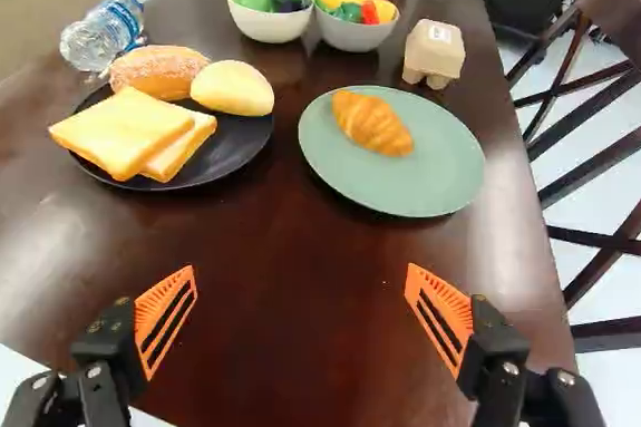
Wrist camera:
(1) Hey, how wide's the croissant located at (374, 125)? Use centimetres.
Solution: Around 6.6 cm.
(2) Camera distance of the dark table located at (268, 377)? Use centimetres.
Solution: Around 21.2 cm.
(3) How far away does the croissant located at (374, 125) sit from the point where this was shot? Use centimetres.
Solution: Around 35.3 cm.
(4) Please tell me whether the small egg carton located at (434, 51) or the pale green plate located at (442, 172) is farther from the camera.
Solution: The small egg carton.
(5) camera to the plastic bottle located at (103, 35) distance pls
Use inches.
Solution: Around 15.7 in.
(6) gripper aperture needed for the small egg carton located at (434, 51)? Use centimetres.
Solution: Around 9.8 cm.
